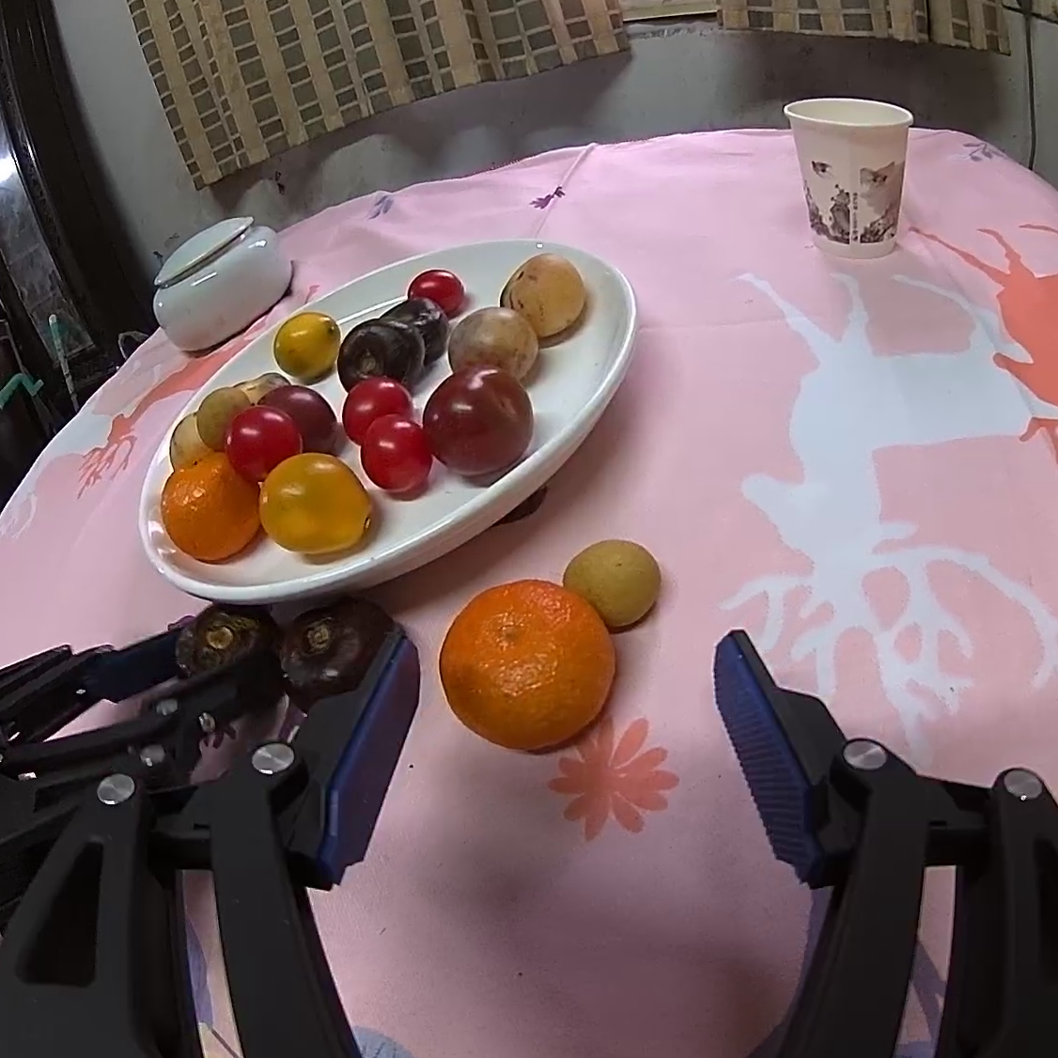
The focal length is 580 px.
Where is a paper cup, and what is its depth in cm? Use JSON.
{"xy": [851, 143], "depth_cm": 22.5}
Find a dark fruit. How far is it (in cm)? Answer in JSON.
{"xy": [330, 647], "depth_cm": 15.4}
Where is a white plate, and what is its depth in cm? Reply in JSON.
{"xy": [580, 372], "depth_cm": 24.8}
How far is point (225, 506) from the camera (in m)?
0.20
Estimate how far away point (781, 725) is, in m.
0.08
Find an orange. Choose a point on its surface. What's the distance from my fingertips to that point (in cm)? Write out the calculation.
Where the fingertips would meet: pixel (575, 655), depth ≈ 12.9 cm
Orange: pixel (528, 656), depth ≈ 13.6 cm
Forward = object depth - fingertip depth = 13.6 - 12.9 = 0.7 cm
Right of the fingertips ≈ -1.1 cm
Down from the fingertips ≈ 0.2 cm
Distance = sqrt(forward^2 + right^2 + down^2) = sqrt(0.7^2 + (-1.1)^2 + 0.2^2) = 1.3 cm
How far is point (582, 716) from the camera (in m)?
0.14
